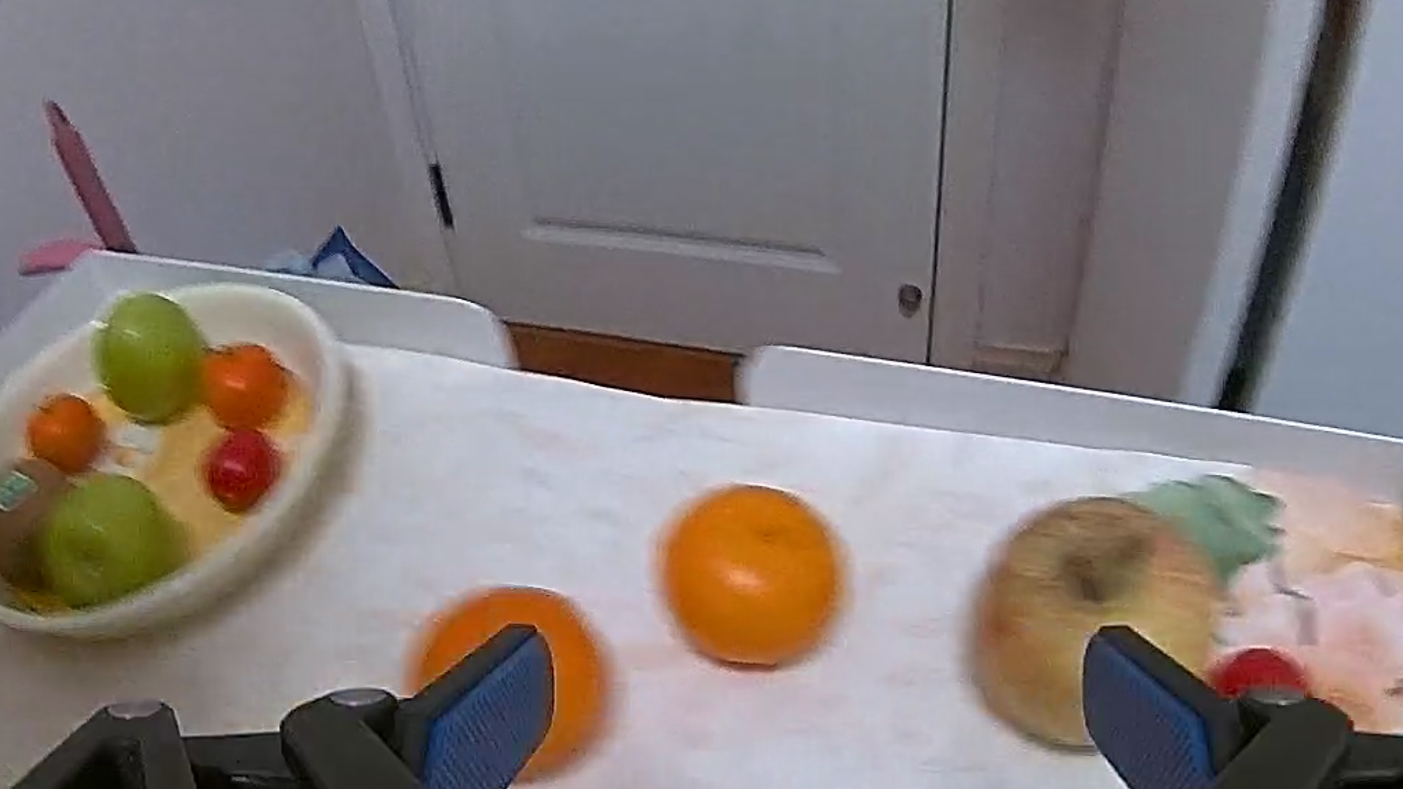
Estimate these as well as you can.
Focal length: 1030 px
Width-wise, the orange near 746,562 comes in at 55 mm.
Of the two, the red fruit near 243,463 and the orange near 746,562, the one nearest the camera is the orange.
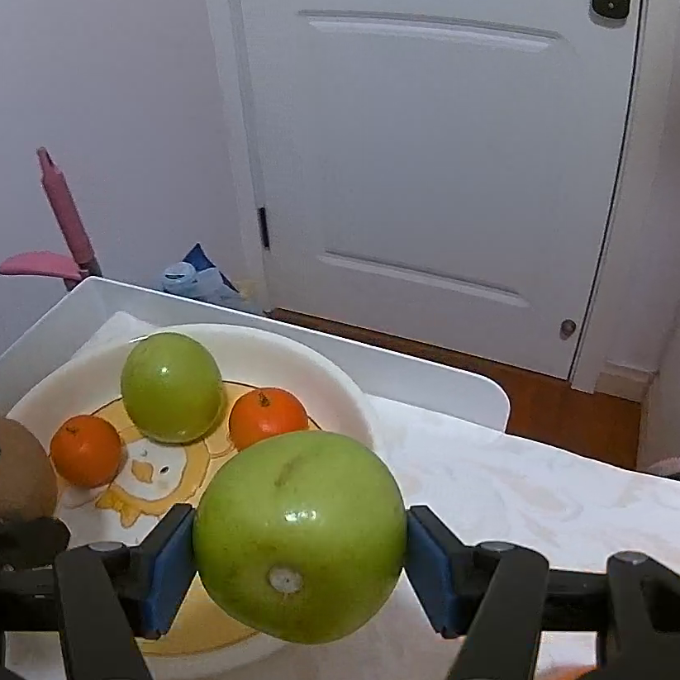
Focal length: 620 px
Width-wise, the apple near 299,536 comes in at 44 mm.
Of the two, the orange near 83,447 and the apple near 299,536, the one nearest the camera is the apple.
